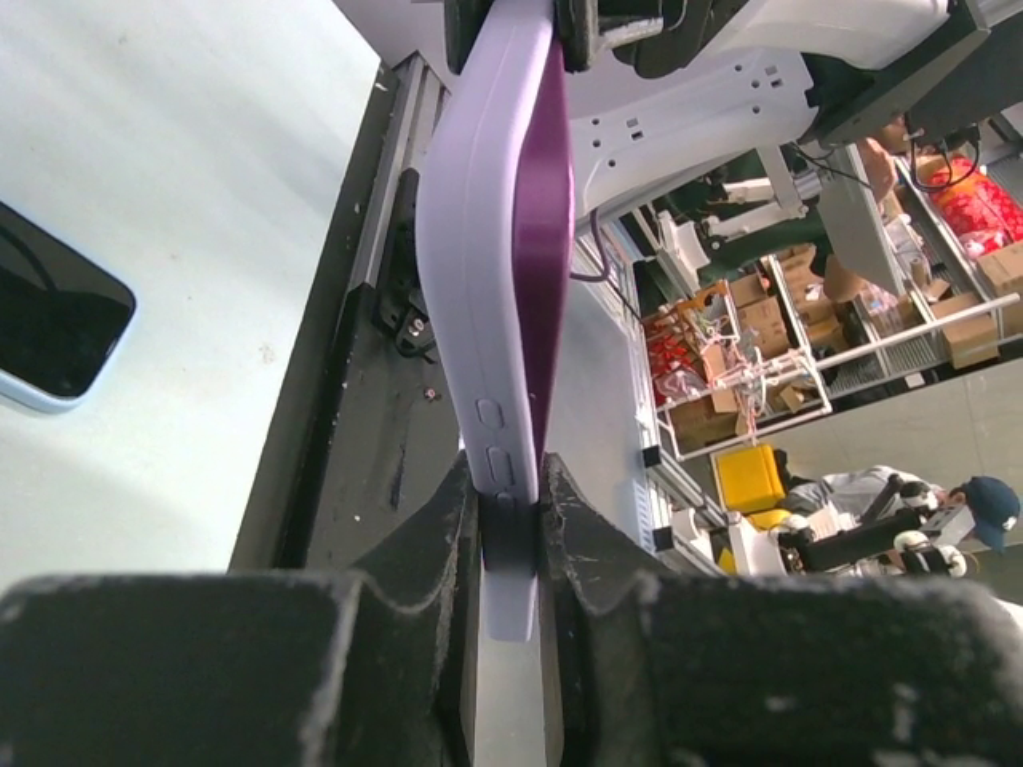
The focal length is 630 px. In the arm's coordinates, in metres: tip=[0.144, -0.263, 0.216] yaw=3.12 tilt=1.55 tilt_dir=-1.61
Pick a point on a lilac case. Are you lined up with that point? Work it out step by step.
Lilac case: at (496, 184)
Where the gripper would land if lowered vertically: (84, 625)
Offset right in the picture ≈ -0.065 m (measured parallel to the ground, though from here the point appears right of the landing spot)
Offset up in the picture ≈ -0.005 m (measured parallel to the ground, though from here the point appears above the landing spot)
Picture right, in the arm's axes = (cos(yaw), sin(yaw)) = (cos(3.12), sin(3.12)) = (-1.000, 0.022)
Picture up, in the arm's axes = (-sin(yaw), cos(yaw)) = (-0.022, -1.000)
Move = offset right × picture right + offset up × picture up = -0.065 × (-1.000, 0.022) + (-0.005) × (-0.022, -1.000) = (0.065, 0.004) m
Target = tip + move = (0.144, -0.263) + (0.065, 0.004) = (0.209, -0.259) m
Length of the move = √(0.065² + 0.004²) = 0.065 m
Lined up (within 0.02 m)? 0.065 ≥ 0.02, so no
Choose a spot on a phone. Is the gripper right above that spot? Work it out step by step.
Phone: at (66, 310)
Where the gripper would land if lowered vertically: (84, 625)
Offset right in the picture ≈ -0.064 m
Offset up in the picture ≈ 0.119 m
Picture right, in the arm's axes = (cos(yaw), sin(yaw)) = (cos(3.12), sin(3.12)) = (-1.000, 0.022)
Picture up, in the arm's axes = (-sin(yaw), cos(yaw)) = (-0.022, -1.000)
Move = offset right × picture right + offset up × picture up = -0.064 × (-1.000, 0.022) + 0.119 × (-0.022, -1.000) = (0.061, -0.120) m
Target = tip + move = (0.144, -0.263) + (0.061, -0.120) = (0.205, -0.383) m
Length of the move = √(0.061² + (-0.120)²) = 0.135 m
Lined up (within 0.02 m)? 0.135 ≥ 0.02, so no
